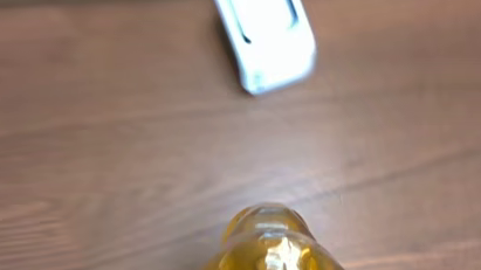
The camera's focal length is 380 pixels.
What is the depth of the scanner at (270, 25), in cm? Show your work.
Real span ≈ 9.6 cm
Endpoints: (227, 40), (306, 14)
Apparent span = √((306 - 227)² + (40 - 14)²) = 83 px
Distance = focal length × real span / apparent span = 380 × 9.6 / 83 = 44.0 cm
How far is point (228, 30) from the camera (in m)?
0.42
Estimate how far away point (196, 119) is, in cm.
47.1
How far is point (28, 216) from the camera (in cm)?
42.9
